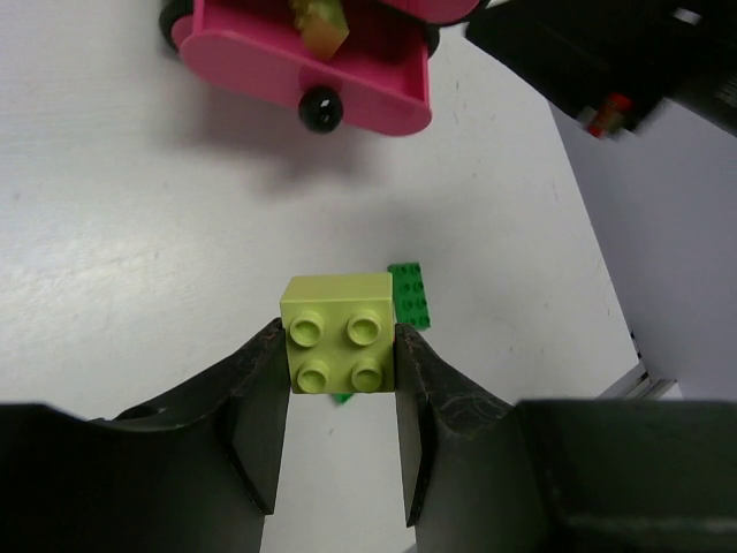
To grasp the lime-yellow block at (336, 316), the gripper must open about 30 millimetres.
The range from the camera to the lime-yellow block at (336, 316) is 127 millimetres.
